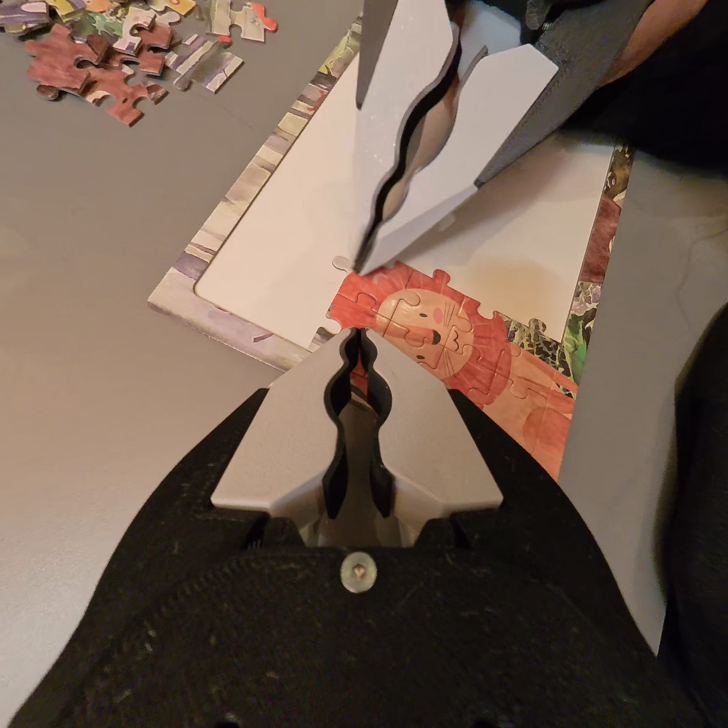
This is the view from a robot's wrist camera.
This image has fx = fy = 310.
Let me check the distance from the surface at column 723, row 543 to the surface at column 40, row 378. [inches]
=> Around 11.7in
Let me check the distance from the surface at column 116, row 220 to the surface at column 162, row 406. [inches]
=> Around 3.8in
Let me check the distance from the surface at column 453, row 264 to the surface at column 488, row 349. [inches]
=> Around 2.1in
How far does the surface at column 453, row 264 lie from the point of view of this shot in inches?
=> Around 6.9in
